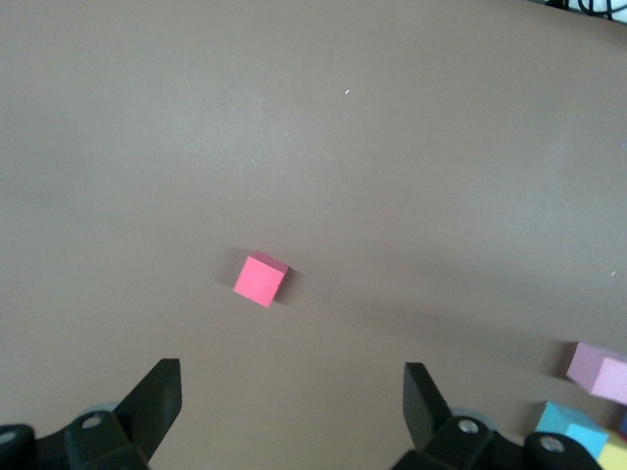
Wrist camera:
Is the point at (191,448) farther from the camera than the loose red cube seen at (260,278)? yep
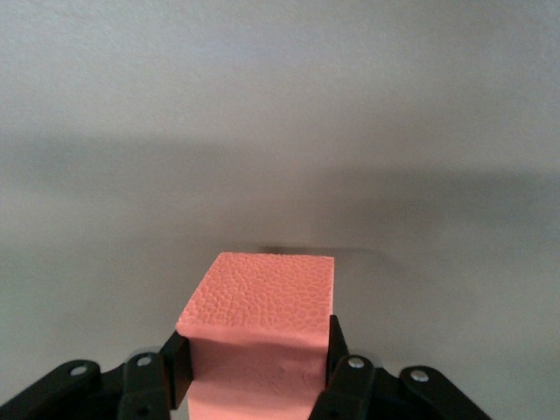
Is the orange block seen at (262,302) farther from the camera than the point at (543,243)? nope
